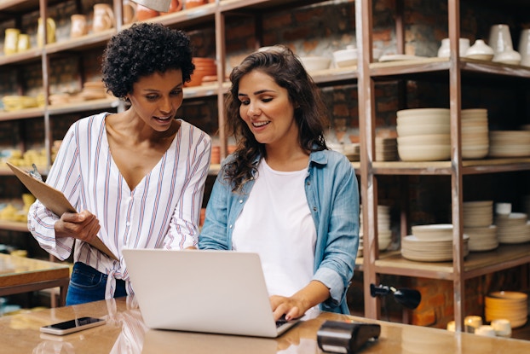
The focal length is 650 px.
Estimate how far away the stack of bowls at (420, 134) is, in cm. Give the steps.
Opposite edges: (397, 133), (450, 133)
True size across the view ≈ 23.6 cm
Apparent size = 450 − 397 = 53 px
Distance from the camera = focal length × true size / apparent size = 650 × 23.6 / 53 = 289.4 cm
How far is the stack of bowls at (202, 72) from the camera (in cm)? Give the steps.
Opposite edges: (185, 86), (214, 60)
True size across the view ≈ 22.2 cm
Apparent size = √((214 − 185)² + (86 − 60)²) = 39 px
Distance from the camera = focal length × true size / apparent size = 650 × 22.2 / 39 = 370.0 cm
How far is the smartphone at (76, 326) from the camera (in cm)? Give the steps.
Opposite edges: (41, 332), (102, 318)
True size across the view ≈ 14.2 cm
Apparent size = √((102 − 41)² + (332 − 318)²) = 63 px
Distance from the camera = focal length × true size / apparent size = 650 × 14.2 / 63 = 146.5 cm
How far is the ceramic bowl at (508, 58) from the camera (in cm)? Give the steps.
Opposite edges: (494, 56), (521, 60)
True size across the view ≈ 13.0 cm
Apparent size = √((521 − 494)² + (60 − 56)²) = 27 px
Distance from the camera = focal length × true size / apparent size = 650 × 13.0 / 27 = 313.0 cm
